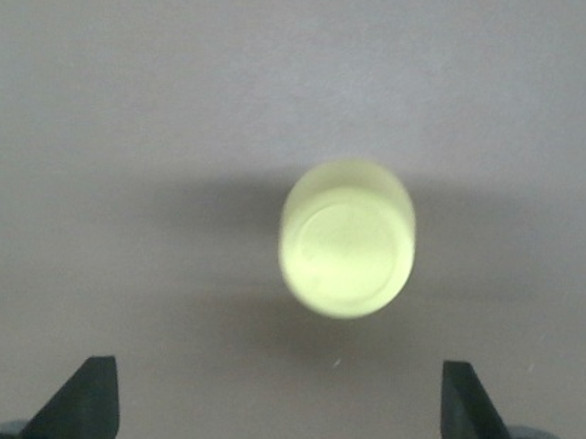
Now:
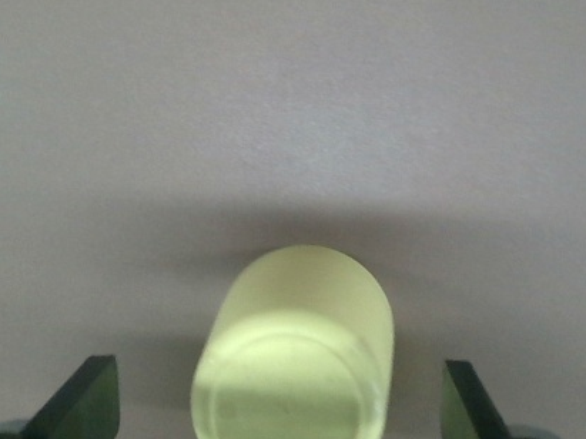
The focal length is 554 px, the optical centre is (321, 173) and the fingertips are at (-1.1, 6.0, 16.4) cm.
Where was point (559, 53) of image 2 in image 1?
[536, 0]
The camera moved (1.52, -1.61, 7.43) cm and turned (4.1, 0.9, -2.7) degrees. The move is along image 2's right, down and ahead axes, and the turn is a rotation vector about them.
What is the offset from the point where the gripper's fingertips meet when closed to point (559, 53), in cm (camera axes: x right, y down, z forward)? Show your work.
In image 1: (536, 0)
Lens distortion: small
Corrected for the turn = (536, 0) rotated by (-4.1, -0.9, 2.7) degrees = (529, 53)
Parallax in x = 529 - 559 = -30 px
Pixels from centre = 529 - 321 = 208 px
Depth = (focal length * move right - pixels from centre * move ahead) / parallax = (554 * 1.52 - 208 * 7.43) / (-30) = (842.08 - 1545.44) / (-30) = -703.36 / (-30) = 23.4 cm
Right of the camera = (x - centre x) * depth / focal length = (559 - 321) * 23.4 / 554 = 10.1 cm
Down from the camera = (y - centre y) * depth / focal length = (53 - 173) * 23.4 / 554 = -5.1 cm
Offset = (right, down, depth) - fingertips = (10.1, -5.1, 23.4) - (-1.1, 6.0, 16.4) = (11.2, -11.1, 7.0) cm
Between the fingers? no
